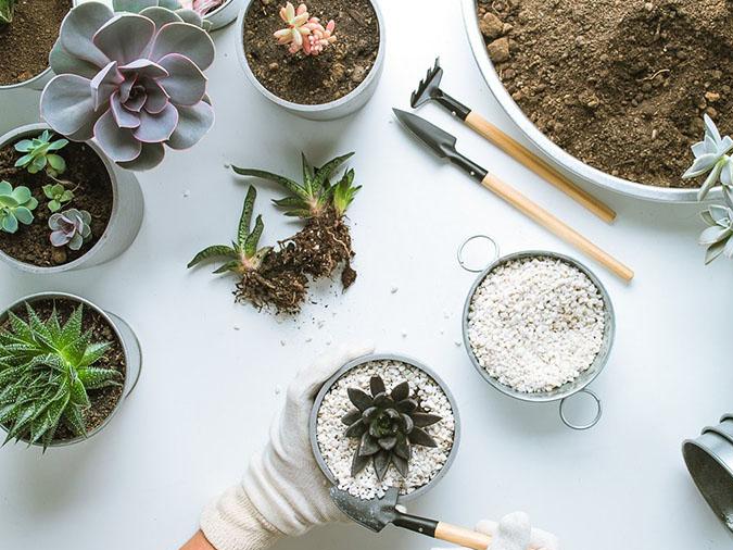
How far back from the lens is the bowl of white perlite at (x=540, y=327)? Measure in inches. Estimated at 35.1 inches.
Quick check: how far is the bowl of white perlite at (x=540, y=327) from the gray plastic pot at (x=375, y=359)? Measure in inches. Roughly 4.7 inches.
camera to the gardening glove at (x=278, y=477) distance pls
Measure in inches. The gardening glove at (x=278, y=477) sits about 35.0 inches away.
